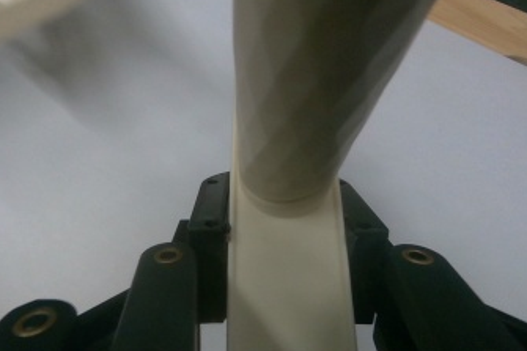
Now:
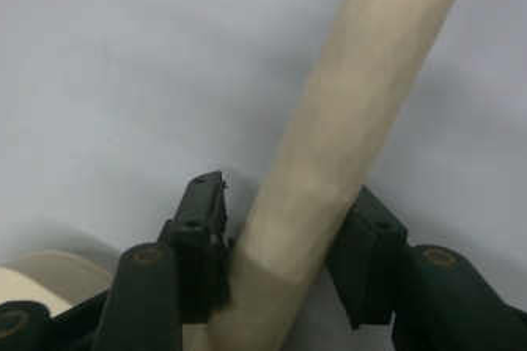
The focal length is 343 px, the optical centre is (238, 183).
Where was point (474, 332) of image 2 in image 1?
on the gripper
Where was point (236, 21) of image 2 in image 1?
[437, 212]
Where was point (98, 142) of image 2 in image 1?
hidden
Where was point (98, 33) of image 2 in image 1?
hidden
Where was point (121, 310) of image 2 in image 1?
on the gripper
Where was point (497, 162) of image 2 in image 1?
out of view
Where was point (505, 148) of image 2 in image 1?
out of view
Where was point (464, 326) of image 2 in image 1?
on the gripper
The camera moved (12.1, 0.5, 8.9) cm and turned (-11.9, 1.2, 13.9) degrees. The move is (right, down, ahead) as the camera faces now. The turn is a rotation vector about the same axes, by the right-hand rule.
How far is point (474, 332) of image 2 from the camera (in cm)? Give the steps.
In image 1: it moves with the camera, so can't triangulate
Depth by eye ≈ 5.1 cm
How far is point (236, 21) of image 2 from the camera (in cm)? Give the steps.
In image 1: (437, 212)
Lens distortion: small
Without the rotation = (437, 212) rotated by (11.9, -1.2, -13.9) degrees = (424, 93)
Parallax in x = 424 - 236 = 188 px
Pixels from centre = 424 - 238 = 186 px
Depth = (focal length * move right - pixels from centre * move ahead) / parallax = (343 * 12.1 - 186 * 8.9) / 188 = (4150.3 - 1655.4) / 188 = 2494.9 / 188 = 13.3 cm
